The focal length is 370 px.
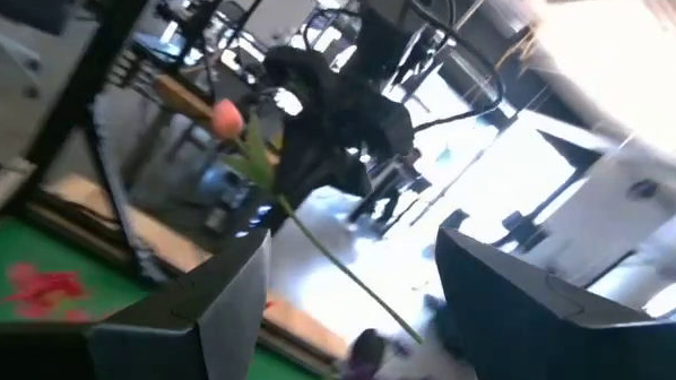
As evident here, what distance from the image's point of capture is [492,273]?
0.080m

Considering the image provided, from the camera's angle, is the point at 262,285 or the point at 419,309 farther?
the point at 419,309

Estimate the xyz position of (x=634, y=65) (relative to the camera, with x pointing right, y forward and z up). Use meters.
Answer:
(2.548, 3.174, 1.072)

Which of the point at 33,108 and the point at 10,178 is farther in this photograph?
the point at 33,108

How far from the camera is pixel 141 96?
1586 millimetres

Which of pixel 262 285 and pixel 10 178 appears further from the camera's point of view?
pixel 10 178

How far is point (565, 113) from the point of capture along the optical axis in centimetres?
460.2

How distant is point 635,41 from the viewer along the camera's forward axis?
9.639 ft

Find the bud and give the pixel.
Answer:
(226, 118)

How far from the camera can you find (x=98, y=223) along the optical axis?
26.48 inches

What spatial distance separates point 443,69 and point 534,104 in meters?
1.215

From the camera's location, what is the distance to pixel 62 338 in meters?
0.033

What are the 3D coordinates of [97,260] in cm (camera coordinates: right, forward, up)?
(-42.3, 63.2, -12.4)

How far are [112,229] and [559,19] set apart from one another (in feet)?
13.210

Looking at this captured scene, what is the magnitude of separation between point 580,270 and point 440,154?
7.250 ft

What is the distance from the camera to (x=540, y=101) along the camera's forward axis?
181.21 inches

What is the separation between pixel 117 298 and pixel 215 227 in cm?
136.3

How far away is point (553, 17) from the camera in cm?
342.9
